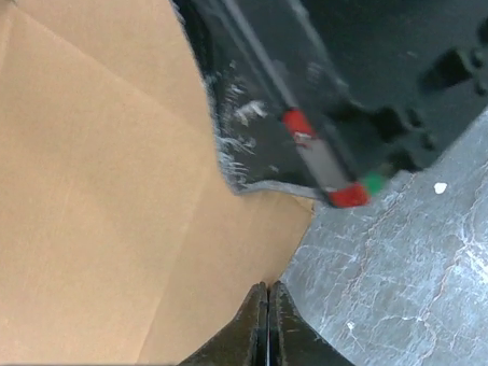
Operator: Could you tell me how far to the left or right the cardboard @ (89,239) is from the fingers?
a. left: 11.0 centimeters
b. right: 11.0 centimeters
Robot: a. left: 11.0 centimeters
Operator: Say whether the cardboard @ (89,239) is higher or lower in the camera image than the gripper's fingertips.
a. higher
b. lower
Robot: a. higher
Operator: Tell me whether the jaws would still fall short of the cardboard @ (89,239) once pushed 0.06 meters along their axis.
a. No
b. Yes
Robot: b. Yes
